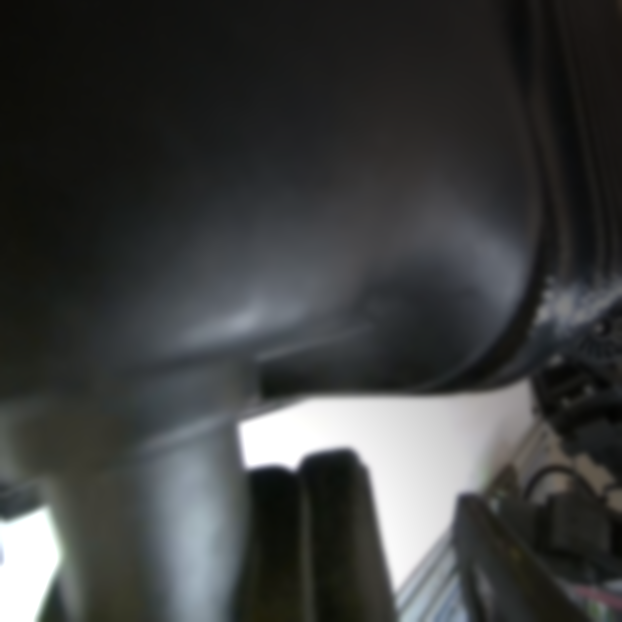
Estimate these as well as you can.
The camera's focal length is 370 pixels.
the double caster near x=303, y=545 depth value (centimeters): 6.1
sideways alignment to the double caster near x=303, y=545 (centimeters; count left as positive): 0.4
